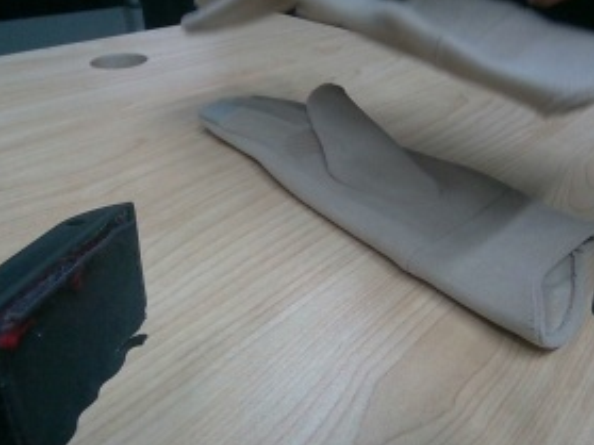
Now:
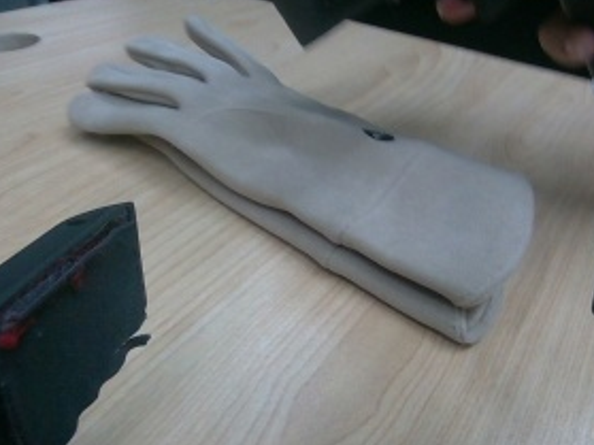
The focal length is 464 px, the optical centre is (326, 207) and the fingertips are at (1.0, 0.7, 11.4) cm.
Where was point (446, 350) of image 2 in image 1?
[523, 356]
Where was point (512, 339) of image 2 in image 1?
[589, 356]
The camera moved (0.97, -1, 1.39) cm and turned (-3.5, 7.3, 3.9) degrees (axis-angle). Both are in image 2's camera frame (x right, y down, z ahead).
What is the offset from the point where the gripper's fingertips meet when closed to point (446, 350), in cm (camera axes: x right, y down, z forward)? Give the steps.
Same point in image 1: (523, 356)
Lens distortion: small
Without the rotation = (523, 356) rotated by (3.5, -7.3, -3.9) degrees = (462, 309)
Shift in y = 309 − 350 = -41 px
Pixels from centre = 309 − 207 = 102 px
Depth = (focal length × move down − pixels from centre × move ahead) ÷ shift = (464 × (-1) − 102 × 1.39) ÷ (-41) = (-464 − 141.78) ÷ (-41) = -605.78 ÷ (-41) = 14.8 cm
Right of the camera = (x − centre x) × depth ÷ focal length = (446 − 326) × 14.8 ÷ 464 = 3.8 cm
Down from the camera = (y − centre y) × depth ÷ focal length = (350 − 207) × 14.8 ÷ 464 = 4.6 cm
Offset = (right, down, depth) − fingertips = (3.8, 4.6, 14.8) − (1.0, 0.7, 11.4) = (2.8, 3.9, 3.4) cm
Would the fingertips close on that exact spot? no
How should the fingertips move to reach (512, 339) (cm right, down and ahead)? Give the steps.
Same point in image 1: (589, 356)
Lens distortion: small
Without the rotation = (589, 356) rotated by (3.5, -7.3, -3.9) degrees = (520, 303)
Shift in y = 303 − 339 = -36 px
Pixels from centre = 303 − 207 = 96 px
Depth = (focal length × move down − pixels from centre × move ahead) ÷ shift = (464 × (-1) − 96 × 1.39) ÷ (-36) = (-464 − 133.44) ÷ (-36) = -597.44 ÷ (-36) = 16.6 cm
Right of the camera = (x − centre x) × depth ÷ focal length = (512 − 326) × 16.6 ÷ 464 = 6.7 cm
Down from the camera = (y − centre y) × depth ÷ focal length = (339 − 207) × 16.6 ÷ 464 = 4.7 cm
Offset = (right, down, depth) − fingertips = (6.7, 4.7, 16.6) − (1.0, 0.7, 11.4) = (5.7, 4.0, 5.2) cm
Would the fingertips close on that exact spot? no
